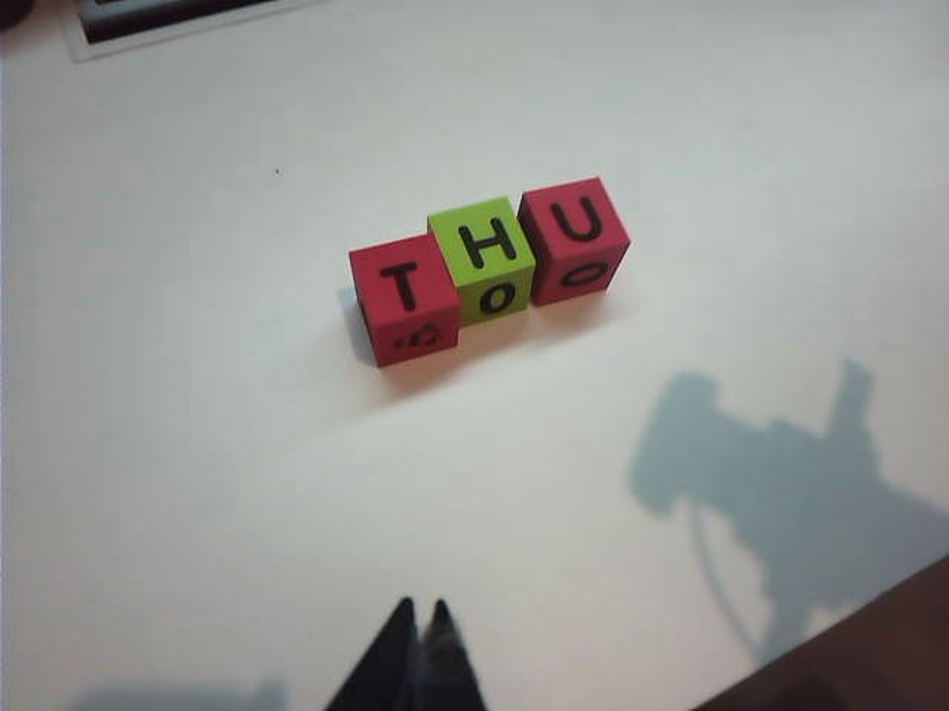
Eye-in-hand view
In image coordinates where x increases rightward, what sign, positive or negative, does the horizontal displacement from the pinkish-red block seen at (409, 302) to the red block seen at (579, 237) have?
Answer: positive
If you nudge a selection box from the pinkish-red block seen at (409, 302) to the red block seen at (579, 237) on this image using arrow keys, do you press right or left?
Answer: right
